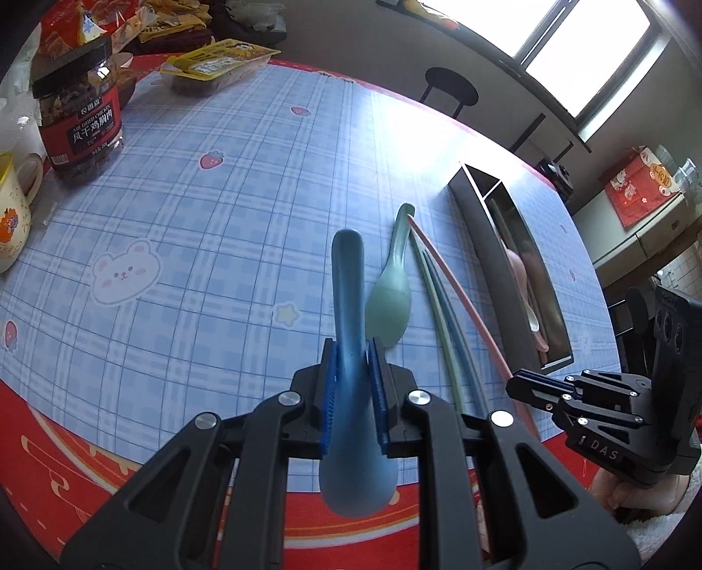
How distant is the blue spoon located at [349, 307] from pixel [557, 244]?
=> 0.523 m
How distant is pixel [166, 247] from pixel [372, 380]?
=> 0.183 m
How distant is pixel [430, 230] from pixel [503, 84]?
=> 1.308 m
How distant is pixel [348, 57] from pixel [195, 180]?
=> 1.114 m
